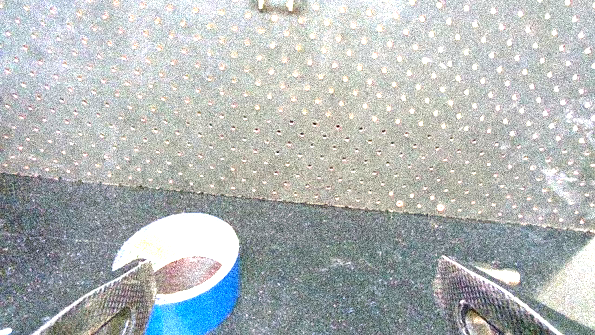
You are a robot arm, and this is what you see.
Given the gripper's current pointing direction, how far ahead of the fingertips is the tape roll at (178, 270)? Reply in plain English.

Looks like 126 mm.

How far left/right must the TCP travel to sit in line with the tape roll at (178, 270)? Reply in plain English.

Something like 110 mm to the left.

